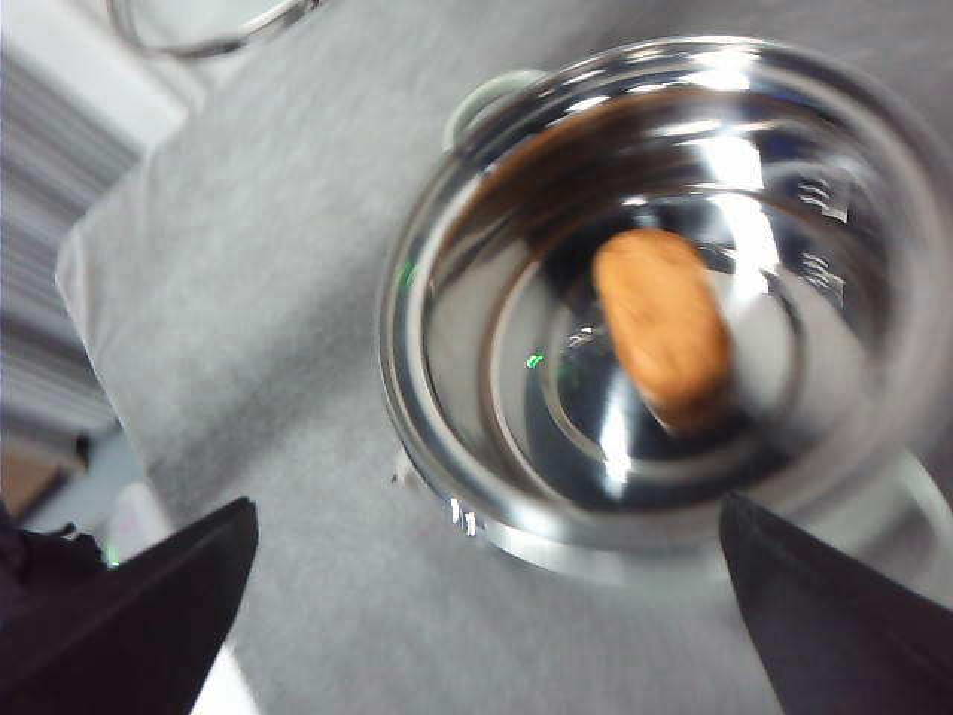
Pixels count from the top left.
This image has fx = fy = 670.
Work out how long the rounded orange-brown potato is. Measure in centimeters. Use a full sentence.
=> End to end, the rounded orange-brown potato spans about 10.0 cm.
Set the gripper width for the rounded orange-brown potato: how wide is it (centimeters)? Use a full sentence.
=> The rounded orange-brown potato has a width of 4.9 cm.
